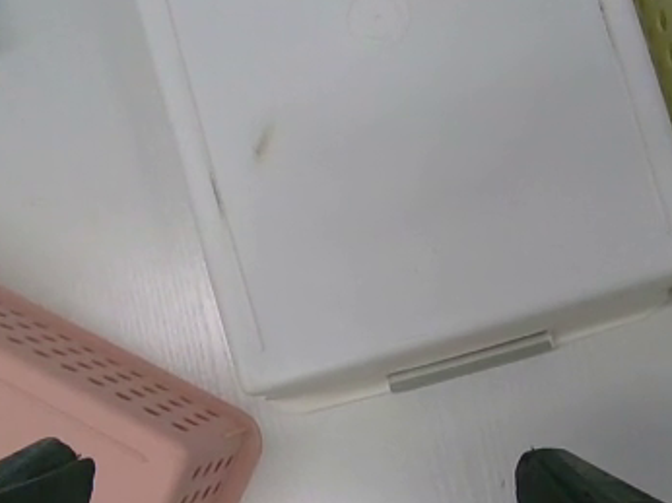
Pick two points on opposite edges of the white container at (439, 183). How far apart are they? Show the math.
Actual size ≈ 18.7 cm
Opposite edges: (185, 166), (642, 41)
Size in pixels = √((642 − 185)² + (166 − 41)²) = 474 px
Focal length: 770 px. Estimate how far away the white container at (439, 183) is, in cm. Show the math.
Depth = focal length × actual size ÷ size in pixels = 770 × 18.7 ÷ 474 = 30.4 cm
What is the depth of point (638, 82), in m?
0.293
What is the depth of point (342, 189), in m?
0.307
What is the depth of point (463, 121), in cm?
30.1
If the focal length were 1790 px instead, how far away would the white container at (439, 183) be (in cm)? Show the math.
Depth = focal length × actual size ÷ size in pixels = 1790 × 18.7 ÷ 474 = 70.6 cm
